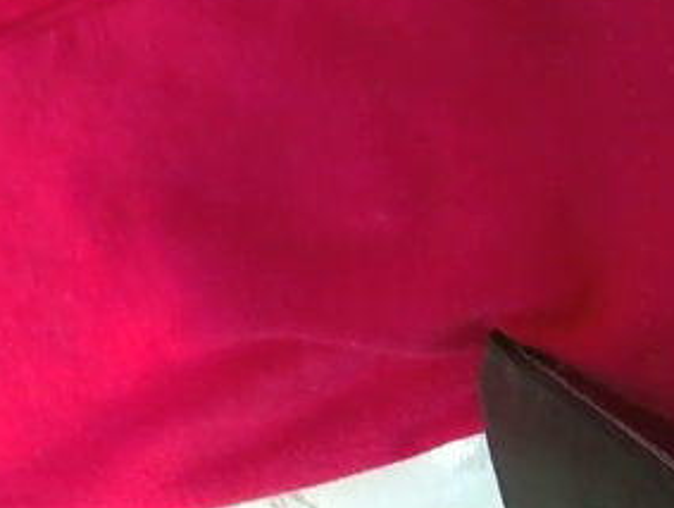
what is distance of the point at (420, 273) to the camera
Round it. Estimated at 15 centimetres.
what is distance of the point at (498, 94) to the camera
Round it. Estimated at 14 centimetres.
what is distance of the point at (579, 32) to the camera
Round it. Estimated at 13 centimetres.
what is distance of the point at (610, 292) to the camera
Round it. Estimated at 14 centimetres.
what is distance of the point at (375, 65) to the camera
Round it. Estimated at 14 centimetres.
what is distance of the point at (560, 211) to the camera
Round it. Estimated at 14 centimetres.
